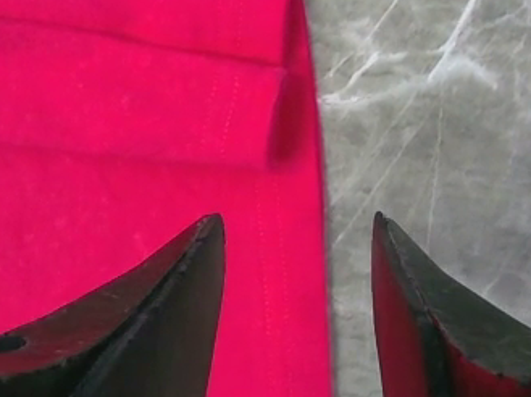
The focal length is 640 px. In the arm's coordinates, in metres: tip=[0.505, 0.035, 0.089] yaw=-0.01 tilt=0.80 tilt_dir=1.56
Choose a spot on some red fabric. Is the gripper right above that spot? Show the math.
Red fabric: at (2, 141)
Going straight down, the gripper lands at: (305, 192)
Gap right in the picture: about -0.104 m
Gap up in the picture: about 0.018 m
Picture right, in the arm's axes = (cos(yaw), sin(yaw)) = (cos(-0.01), sin(-0.01)) = (1.000, -0.010)
Picture up, in the arm's axes = (-sin(yaw), cos(yaw)) = (0.010, 1.000)
Move = gap right * picture right + gap up * picture up = -0.104 * (1.000, -0.010) + 0.018 * (0.010, 1.000) = (-0.104, 0.019) m
Goal = tip + move = (0.505, 0.035) + (-0.104, 0.019) = (0.401, 0.054) m
Length of the move = sqrt((-0.104)^2 + 0.019^2) = 0.106 m
Lined up (within 0.02 m)? 0.106 >= 0.02, so no
